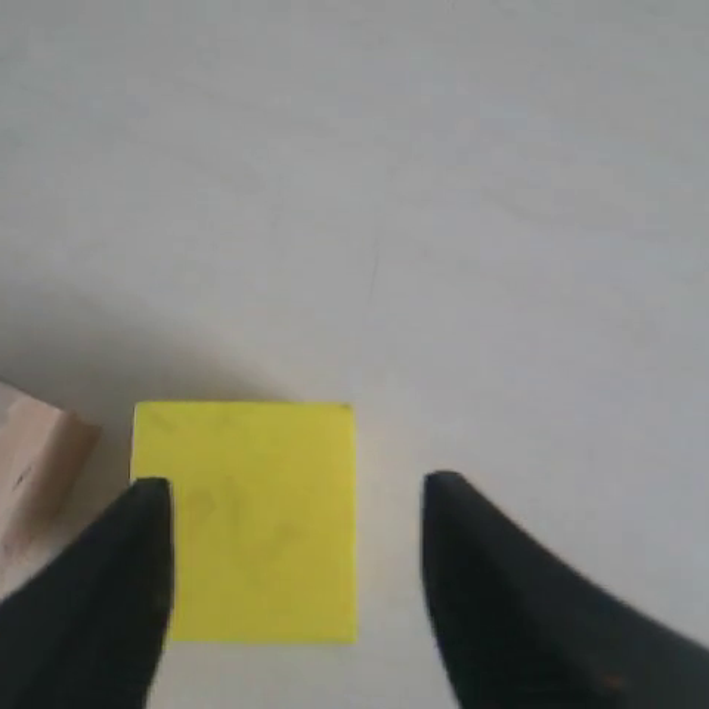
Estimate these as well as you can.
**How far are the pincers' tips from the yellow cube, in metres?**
0.070

